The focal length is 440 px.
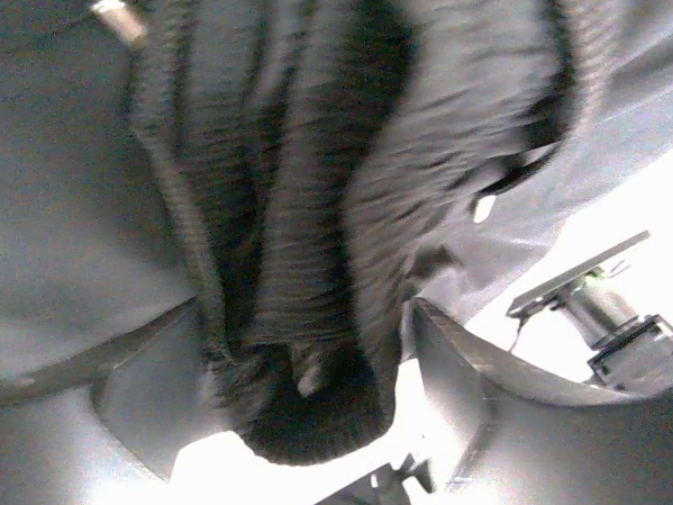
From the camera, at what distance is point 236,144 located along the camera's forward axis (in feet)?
0.372

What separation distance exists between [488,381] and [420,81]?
0.068 metres

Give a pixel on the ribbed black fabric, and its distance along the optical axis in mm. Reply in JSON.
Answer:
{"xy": [310, 207], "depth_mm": 117}

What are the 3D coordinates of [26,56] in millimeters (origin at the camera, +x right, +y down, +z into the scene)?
(-65, -41, 90)

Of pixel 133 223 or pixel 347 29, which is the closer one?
pixel 347 29

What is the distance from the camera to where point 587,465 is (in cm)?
5.4

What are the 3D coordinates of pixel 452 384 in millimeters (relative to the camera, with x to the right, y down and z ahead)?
(26, 29, 99)

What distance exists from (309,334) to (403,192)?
0.174ft

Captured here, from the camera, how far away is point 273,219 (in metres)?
0.119

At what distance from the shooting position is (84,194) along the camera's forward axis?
0.121 metres

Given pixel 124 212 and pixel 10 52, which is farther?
pixel 124 212

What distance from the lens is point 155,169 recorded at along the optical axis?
120 millimetres

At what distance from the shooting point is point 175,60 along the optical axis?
9.8 cm

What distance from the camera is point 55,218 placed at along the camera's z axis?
0.122 metres

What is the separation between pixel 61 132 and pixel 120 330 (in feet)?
0.301

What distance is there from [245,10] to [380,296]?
8.4cm

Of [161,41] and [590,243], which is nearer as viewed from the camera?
[161,41]

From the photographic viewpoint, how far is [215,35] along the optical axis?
9.7 centimetres
